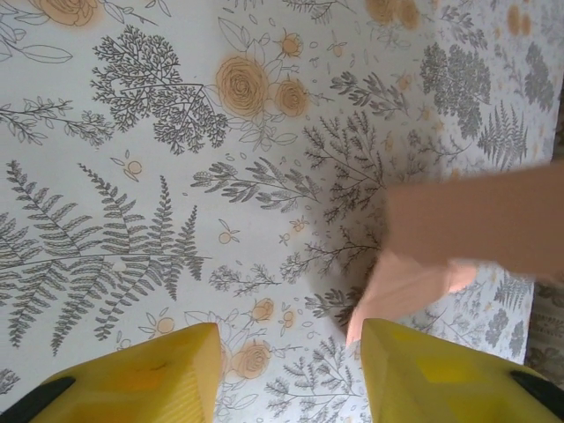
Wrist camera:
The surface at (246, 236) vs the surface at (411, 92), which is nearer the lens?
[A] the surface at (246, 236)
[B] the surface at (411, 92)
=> A
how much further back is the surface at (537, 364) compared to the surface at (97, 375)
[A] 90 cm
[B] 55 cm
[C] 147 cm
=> B
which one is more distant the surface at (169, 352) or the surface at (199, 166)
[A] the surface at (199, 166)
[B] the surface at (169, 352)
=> A
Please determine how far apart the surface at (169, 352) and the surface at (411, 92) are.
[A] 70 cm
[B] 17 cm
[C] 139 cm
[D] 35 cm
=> D
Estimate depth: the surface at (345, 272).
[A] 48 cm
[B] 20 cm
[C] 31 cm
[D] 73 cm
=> C
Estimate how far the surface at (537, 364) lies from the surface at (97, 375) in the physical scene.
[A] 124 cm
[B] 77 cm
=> B
